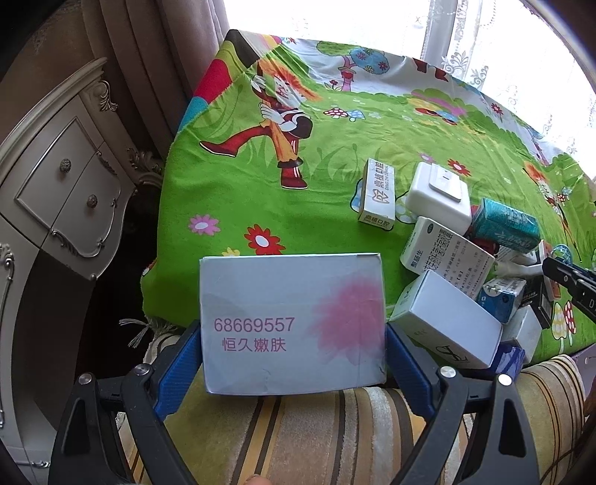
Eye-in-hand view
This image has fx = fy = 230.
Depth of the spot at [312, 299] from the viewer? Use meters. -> around 0.100m
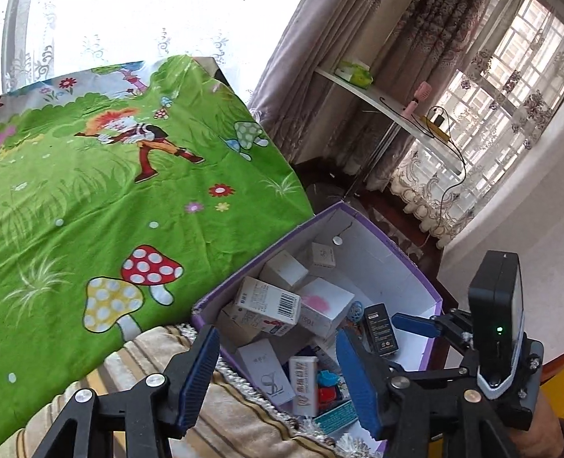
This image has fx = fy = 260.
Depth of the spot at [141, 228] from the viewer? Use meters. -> around 0.259m
